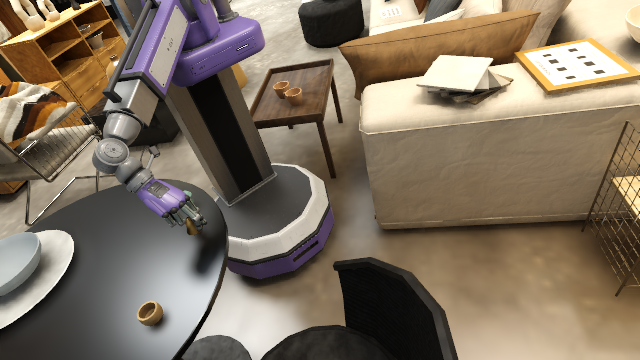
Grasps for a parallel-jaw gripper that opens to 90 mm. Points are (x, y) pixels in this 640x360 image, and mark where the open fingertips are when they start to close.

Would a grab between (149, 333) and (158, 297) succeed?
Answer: Yes

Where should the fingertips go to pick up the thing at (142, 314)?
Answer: [[138, 329], [165, 302]]

